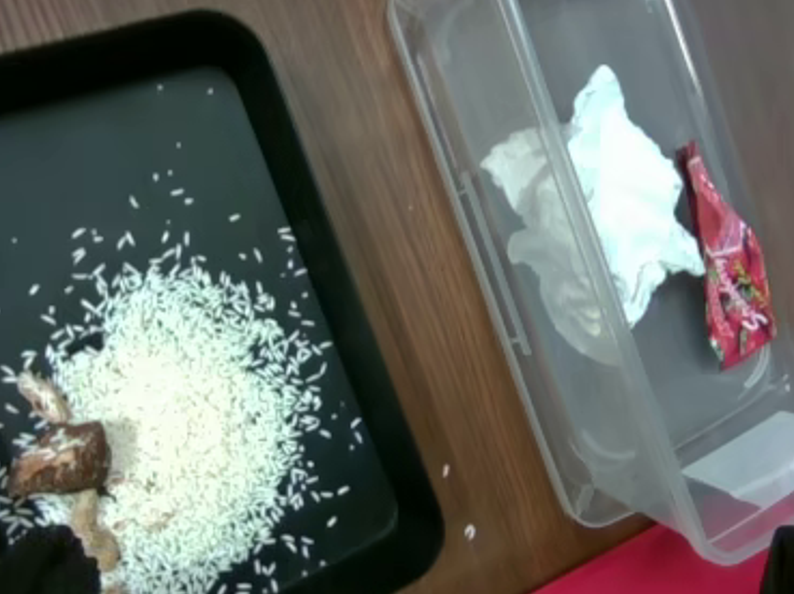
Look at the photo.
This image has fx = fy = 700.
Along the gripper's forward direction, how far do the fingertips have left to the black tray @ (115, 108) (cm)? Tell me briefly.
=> About 25.6 centimeters along the axis.
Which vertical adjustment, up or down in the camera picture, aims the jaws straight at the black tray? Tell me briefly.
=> It's up.
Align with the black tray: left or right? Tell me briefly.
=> Left, judging by the image.
